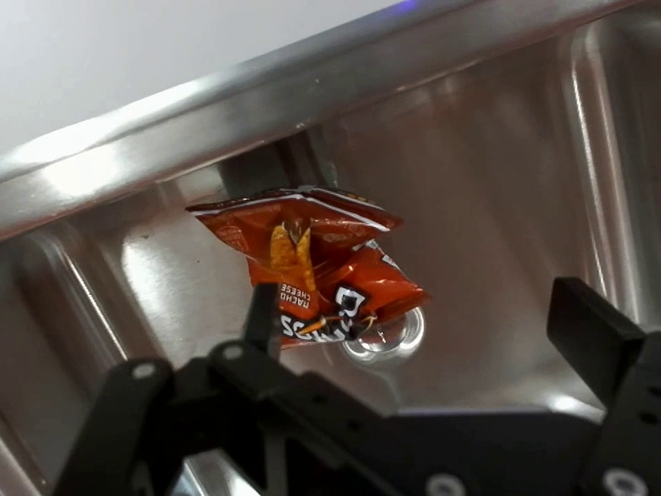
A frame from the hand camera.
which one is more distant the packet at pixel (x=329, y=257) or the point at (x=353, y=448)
packet at pixel (x=329, y=257)

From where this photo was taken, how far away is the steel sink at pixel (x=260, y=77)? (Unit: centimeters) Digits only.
20.8

